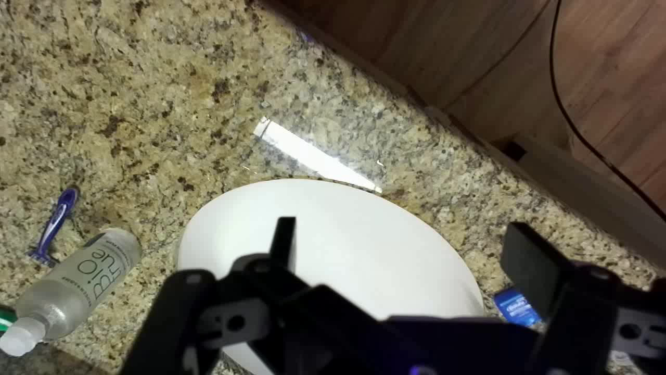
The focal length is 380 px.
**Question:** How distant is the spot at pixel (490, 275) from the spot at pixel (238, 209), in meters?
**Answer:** 0.309 m.

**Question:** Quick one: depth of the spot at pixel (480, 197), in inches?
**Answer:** 16.4 in.

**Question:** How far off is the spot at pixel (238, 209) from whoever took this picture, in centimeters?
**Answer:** 45.2 cm.

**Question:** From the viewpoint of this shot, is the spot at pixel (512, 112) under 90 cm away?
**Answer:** No.

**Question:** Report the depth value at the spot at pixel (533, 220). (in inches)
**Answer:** 16.6 in.

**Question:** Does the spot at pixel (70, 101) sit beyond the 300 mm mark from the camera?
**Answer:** Yes.

